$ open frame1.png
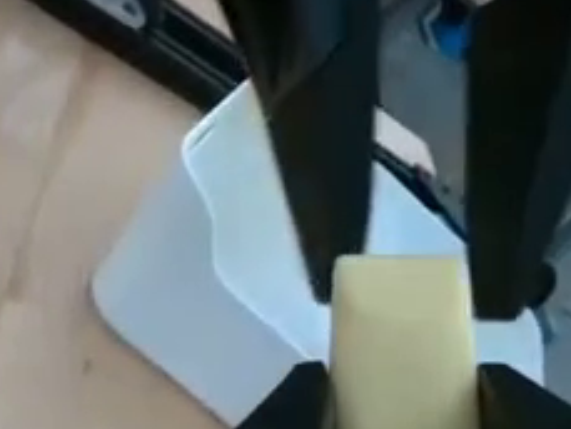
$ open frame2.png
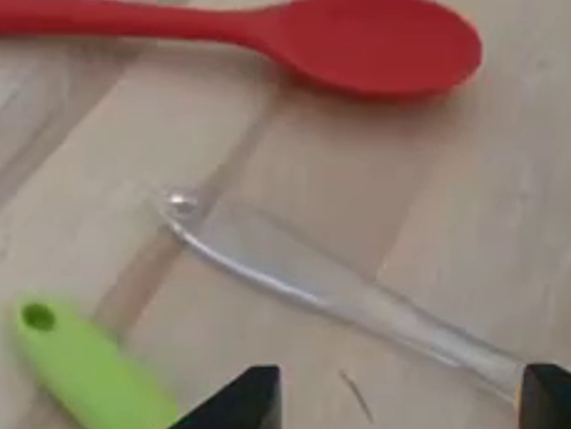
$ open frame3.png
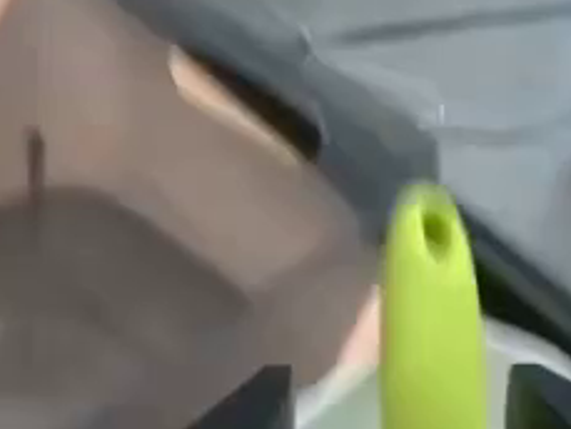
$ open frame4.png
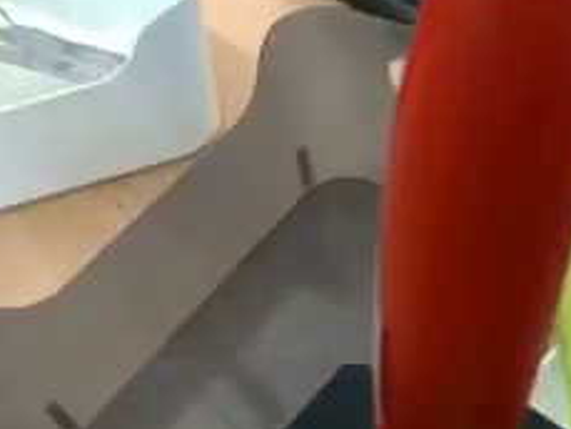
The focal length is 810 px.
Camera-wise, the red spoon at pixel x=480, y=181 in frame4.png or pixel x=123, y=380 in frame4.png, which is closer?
red spoon at pixel x=480, y=181 in frame4.png

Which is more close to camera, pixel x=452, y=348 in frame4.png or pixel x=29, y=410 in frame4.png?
pixel x=452, y=348 in frame4.png

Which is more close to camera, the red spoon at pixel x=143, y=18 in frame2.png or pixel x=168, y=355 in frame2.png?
pixel x=168, y=355 in frame2.png

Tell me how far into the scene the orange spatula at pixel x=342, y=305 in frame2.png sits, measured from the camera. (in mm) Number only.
200

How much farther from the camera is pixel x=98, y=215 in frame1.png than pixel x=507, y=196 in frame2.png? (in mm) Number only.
148

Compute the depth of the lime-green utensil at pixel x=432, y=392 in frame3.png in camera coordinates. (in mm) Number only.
125

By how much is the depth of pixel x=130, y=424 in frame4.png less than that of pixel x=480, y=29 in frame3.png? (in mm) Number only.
2549

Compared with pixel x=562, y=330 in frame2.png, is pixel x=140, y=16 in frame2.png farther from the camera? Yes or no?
Yes

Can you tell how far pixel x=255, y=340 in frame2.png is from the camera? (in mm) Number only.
193

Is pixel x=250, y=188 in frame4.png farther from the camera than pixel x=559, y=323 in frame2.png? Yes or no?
Yes

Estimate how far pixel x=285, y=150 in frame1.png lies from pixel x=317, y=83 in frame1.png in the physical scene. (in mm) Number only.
14

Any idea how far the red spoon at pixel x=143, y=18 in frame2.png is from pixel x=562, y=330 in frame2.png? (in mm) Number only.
147

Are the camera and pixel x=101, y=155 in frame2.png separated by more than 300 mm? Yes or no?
No

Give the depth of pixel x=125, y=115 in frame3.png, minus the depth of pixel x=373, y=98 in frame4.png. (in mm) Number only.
-43

